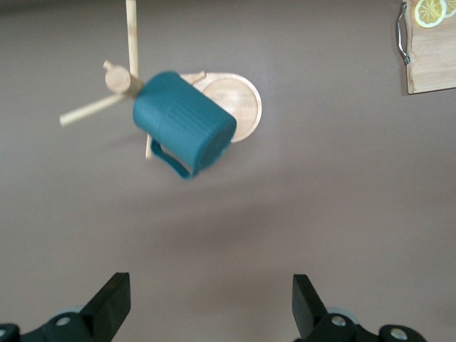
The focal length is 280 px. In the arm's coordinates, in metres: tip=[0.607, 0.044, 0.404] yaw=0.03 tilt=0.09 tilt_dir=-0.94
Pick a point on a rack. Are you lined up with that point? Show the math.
Rack: at (235, 106)
Where the gripper would land: (214, 171)
Error right in the picture ≈ 0.046 m
Error up in the picture ≈ 0.130 m
Picture right, in the arm's axes = (cos(yaw), sin(yaw)) = (cos(0.03), sin(0.03)) = (1.000, 0.030)
Picture up, in the arm's axes = (-sin(yaw), cos(yaw)) = (-0.030, 1.000)
Move = error right * picture right + error up * picture up = 0.046 * (1.000, 0.030) + 0.130 * (-0.030, 1.000) = (0.042, 0.131) m
Goal = tip + move = (0.607, 0.044) + (0.042, 0.131) = (0.649, 0.175) m
Distance to move = sqrt(0.042^2 + 0.131^2) = 0.138 m
Lined up (within 0.02 m)? 0.138 >= 0.02, so no
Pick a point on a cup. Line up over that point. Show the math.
Cup: at (183, 130)
Where the gripper would land: (214, 171)
Error right in the picture ≈ -0.029 m
Error up in the picture ≈ 0.086 m
Picture right, in the arm's axes = (cos(yaw), sin(yaw)) = (cos(0.03), sin(0.03)) = (1.000, 0.030)
Picture up, in the arm's axes = (-sin(yaw), cos(yaw)) = (-0.030, 1.000)
Move = error right * picture right + error up * picture up = -0.029 * (1.000, 0.030) + 0.086 * (-0.030, 1.000) = (-0.032, 0.085) m
Goal = tip + move = (0.607, 0.044) + (-0.032, 0.085) = (0.575, 0.129) m
Distance to move = sqrt((-0.032)^2 + 0.085^2) = 0.091 m
Already lined up (within 0.02 m)? 0.091 >= 0.02, so no
